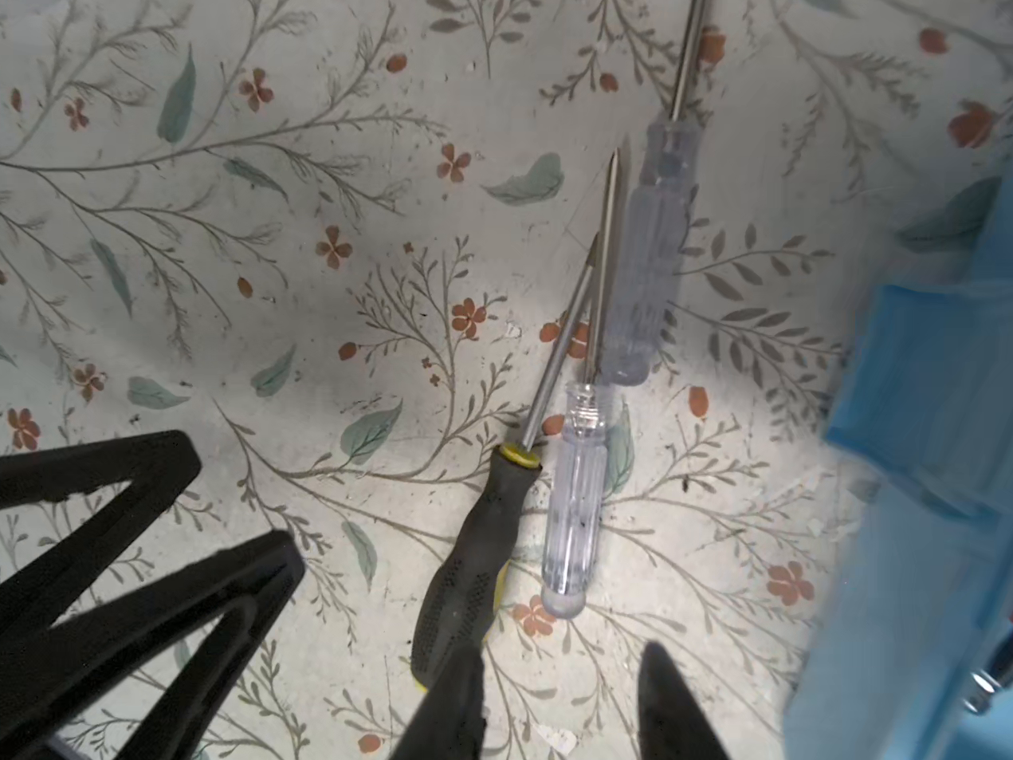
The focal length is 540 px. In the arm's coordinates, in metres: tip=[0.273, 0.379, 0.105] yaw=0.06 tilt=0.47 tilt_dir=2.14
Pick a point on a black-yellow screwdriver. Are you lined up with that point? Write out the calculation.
Black-yellow screwdriver: at (477, 565)
Where the gripper would land: (620, 510)
Error right in the image ≈ -0.045 m
Error up in the image ≈ -0.014 m
Image right, in the arm's axes = (cos(yaw), sin(yaw)) = (cos(0.06), sin(0.06)) = (0.998, 0.060)
Image up, in the arm's axes = (-sin(yaw), cos(yaw)) = (-0.060, 0.998)
Move = error right · image right + error up · image up = -0.045 · (0.998, 0.060) + (-0.014) · (-0.060, 0.998) = (-0.044, -0.017) m
Target = tip + move = (0.273, 0.379) + (-0.044, -0.017) = (0.229, 0.362) m
Distance to move = √((-0.044)² + (-0.017)²) = 0.047 m
Lined up (within 0.02 m)? 0.047 ≥ 0.02, so no
